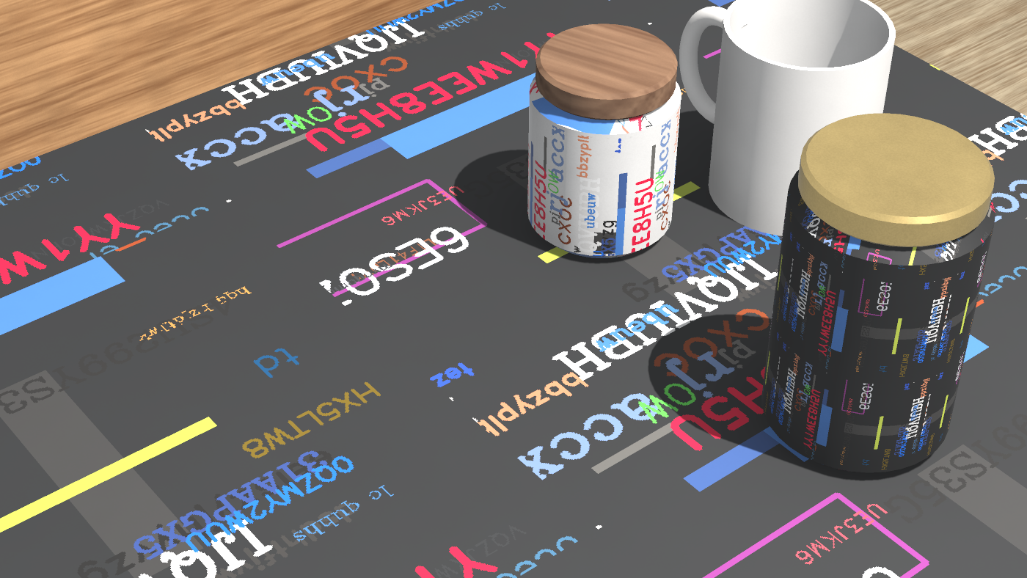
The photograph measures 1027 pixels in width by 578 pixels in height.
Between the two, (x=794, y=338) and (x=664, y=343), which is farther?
(x=664, y=343)

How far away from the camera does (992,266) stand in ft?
2.942

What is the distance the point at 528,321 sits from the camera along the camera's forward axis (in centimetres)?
86.0

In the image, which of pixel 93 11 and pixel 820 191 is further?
pixel 93 11

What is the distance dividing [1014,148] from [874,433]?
11.50 inches

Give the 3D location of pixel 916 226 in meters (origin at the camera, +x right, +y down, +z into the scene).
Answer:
(0.159, -0.025, 0.691)

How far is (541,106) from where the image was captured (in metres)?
0.861

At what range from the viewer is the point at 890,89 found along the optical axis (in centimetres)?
102.7

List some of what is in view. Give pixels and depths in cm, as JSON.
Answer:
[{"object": "jar", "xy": [603, 140], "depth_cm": 84.7}]

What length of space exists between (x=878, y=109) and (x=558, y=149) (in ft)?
0.546

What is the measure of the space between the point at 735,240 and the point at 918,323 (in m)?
0.204

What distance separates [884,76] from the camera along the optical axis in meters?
0.877

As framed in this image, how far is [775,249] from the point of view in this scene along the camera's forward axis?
907mm

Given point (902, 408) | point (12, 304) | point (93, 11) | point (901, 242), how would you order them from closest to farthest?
1. point (901, 242)
2. point (902, 408)
3. point (12, 304)
4. point (93, 11)

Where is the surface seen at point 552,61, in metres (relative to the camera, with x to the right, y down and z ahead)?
(0.019, -0.111, 0.859)

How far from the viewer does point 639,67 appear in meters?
0.856

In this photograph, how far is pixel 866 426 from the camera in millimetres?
755

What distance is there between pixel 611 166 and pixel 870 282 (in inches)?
7.36
